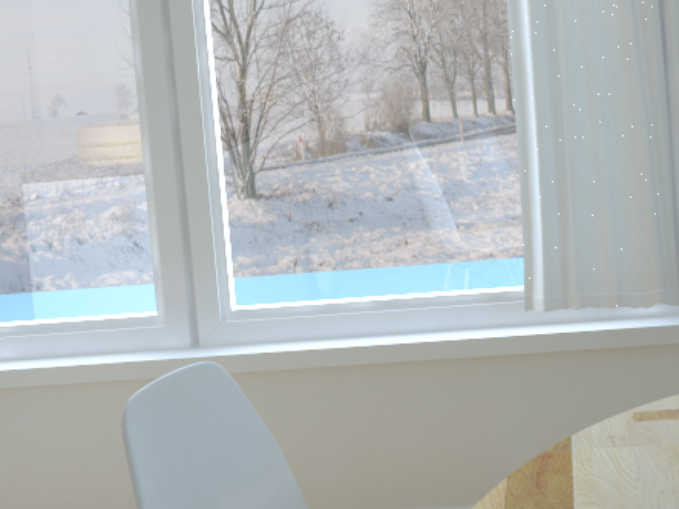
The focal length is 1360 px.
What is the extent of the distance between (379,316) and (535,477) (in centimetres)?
176

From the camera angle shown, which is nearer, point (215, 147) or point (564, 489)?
point (564, 489)

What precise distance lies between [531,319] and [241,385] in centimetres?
80

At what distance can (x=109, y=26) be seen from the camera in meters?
3.78

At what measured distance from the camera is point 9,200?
3.92 meters

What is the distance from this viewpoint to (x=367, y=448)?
3.79m

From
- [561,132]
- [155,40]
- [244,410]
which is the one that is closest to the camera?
[244,410]

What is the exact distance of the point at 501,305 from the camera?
12.2 feet

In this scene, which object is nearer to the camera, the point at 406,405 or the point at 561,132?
the point at 561,132

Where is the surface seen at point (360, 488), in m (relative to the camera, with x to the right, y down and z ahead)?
(0.06, 0.62, 3.81)

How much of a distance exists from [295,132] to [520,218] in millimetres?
662

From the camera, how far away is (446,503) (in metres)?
3.78

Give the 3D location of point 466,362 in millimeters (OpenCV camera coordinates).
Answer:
(342, 286, 3702)

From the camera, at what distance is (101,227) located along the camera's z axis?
12.8 ft

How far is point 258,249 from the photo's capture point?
3831mm

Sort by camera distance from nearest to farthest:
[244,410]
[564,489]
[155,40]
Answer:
1. [564,489]
2. [244,410]
3. [155,40]

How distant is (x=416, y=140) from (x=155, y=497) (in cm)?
184

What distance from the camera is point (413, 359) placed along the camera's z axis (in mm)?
3673

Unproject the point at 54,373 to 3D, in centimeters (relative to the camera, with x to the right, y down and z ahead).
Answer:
(-76, 31, 383)

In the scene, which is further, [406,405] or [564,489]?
[406,405]

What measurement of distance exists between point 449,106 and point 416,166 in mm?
189

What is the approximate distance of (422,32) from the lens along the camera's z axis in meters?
3.65

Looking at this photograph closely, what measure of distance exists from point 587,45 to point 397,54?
1.81ft
